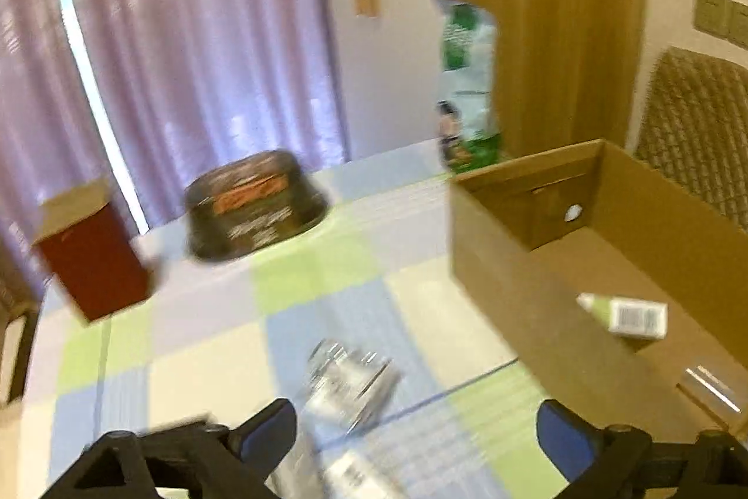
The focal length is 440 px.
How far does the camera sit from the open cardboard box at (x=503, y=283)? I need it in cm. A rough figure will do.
Maybe 37 cm.
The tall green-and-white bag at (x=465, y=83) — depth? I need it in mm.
Roughly 531 mm.
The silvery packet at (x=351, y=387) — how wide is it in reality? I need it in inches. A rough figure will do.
I'd say 3 in.
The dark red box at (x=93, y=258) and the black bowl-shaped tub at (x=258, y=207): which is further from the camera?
the black bowl-shaped tub
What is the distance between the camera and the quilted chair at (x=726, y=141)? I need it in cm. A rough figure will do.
That's 65 cm.
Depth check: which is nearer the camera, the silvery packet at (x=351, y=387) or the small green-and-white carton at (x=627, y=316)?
The small green-and-white carton, by the look of it.
